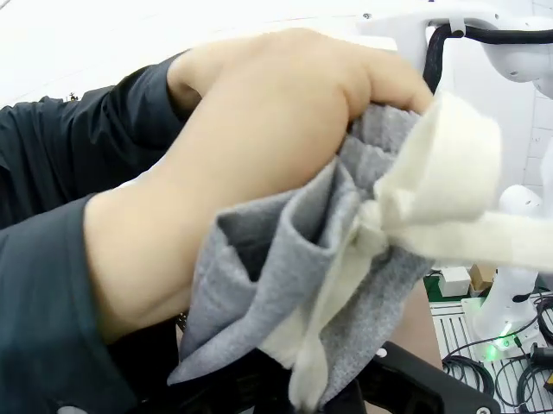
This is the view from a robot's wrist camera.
**Question:** Tell me the distance between the camera and the surface at (417,327). Reply in plain English.
**Answer:** The depth of the surface at (417,327) is 0.58 m.

**Question:** Tell me the distance between the camera and the surface at (96,26). Reply in plain English.
**Answer:** The depth of the surface at (96,26) is 1.48 m.

**Question:** Tell me the distance between the camera and the surface at (160,54). Reply in plain English.
**Answer:** The depth of the surface at (160,54) is 1.55 m.

**Question:** Tell me the distance between the camera and the surface at (54,15). Reply in plain English.
**Answer:** The depth of the surface at (54,15) is 1.45 m.

**Question:** Tell me the distance between the camera and the surface at (452,72). Reply in plain English.
**Answer:** The depth of the surface at (452,72) is 1.30 m.

**Question:** Tell me the distance between the camera and the surface at (422,314). Reply in plain English.
**Answer:** The depth of the surface at (422,314) is 0.60 m.

**Question:** What is the Euclidean distance between the surface at (417,327) and the surface at (34,76)? Reply in plain English.
**Answer:** From the surface at (417,327) to the surface at (34,76) it is 2.72 m.

